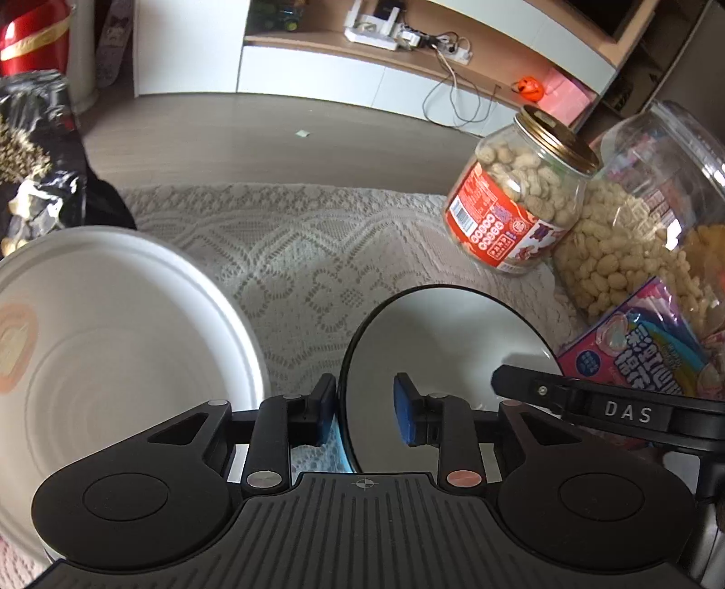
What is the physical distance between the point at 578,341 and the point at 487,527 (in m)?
0.245

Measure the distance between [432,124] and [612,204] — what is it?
4.511ft

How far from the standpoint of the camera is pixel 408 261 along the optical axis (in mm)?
289

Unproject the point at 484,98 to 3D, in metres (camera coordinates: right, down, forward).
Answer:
(0.558, -0.922, 1.296)

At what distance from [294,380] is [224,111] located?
4.009 ft

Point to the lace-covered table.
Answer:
[295,254]

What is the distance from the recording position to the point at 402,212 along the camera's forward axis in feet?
1.059

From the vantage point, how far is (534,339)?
7.00 inches

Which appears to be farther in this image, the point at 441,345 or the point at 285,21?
the point at 285,21

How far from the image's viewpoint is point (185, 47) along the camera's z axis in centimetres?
87.6

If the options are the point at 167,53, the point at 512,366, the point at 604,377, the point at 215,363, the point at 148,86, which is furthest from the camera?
the point at 148,86

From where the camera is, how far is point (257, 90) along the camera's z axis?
1138 mm

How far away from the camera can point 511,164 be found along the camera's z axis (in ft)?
0.837

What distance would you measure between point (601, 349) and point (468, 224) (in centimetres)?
16.3

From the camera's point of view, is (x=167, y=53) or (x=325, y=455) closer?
(x=325, y=455)

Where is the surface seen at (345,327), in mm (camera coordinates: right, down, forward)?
(-12, 20, 236)

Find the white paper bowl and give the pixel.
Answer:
[113,345]

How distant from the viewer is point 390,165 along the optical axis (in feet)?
3.736

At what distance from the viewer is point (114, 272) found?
0.133 meters
